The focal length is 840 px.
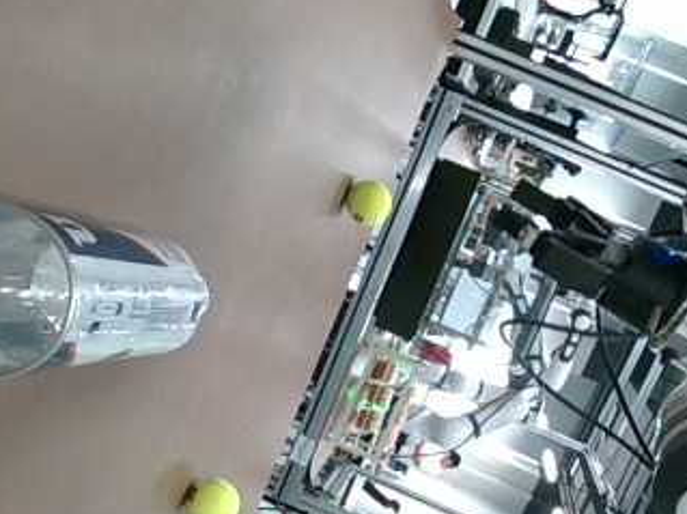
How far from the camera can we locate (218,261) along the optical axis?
0.787 metres

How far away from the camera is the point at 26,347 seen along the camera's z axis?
36.9 cm

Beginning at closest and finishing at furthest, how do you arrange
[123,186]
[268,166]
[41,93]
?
[41,93] → [123,186] → [268,166]

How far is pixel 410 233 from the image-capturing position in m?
2.223

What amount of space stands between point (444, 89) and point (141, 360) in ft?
5.223

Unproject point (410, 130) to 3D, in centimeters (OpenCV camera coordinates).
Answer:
(12.6, -23.3, 157.7)

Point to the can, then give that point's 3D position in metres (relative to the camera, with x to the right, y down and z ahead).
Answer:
[48,284], at (-0.127, 0.013, 0.368)

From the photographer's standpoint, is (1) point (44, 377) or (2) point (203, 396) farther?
(2) point (203, 396)

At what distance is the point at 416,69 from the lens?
1389 millimetres

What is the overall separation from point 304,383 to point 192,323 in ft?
3.548

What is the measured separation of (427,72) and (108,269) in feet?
3.819

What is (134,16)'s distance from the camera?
1.551 feet

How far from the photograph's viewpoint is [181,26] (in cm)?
53.4

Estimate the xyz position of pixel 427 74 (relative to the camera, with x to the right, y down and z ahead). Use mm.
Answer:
(150, -318, 1499)

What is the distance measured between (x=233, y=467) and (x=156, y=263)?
85.5cm

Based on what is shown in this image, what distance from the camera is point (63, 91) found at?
0.436 m

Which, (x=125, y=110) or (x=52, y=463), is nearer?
(x=125, y=110)

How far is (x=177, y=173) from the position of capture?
0.614 meters
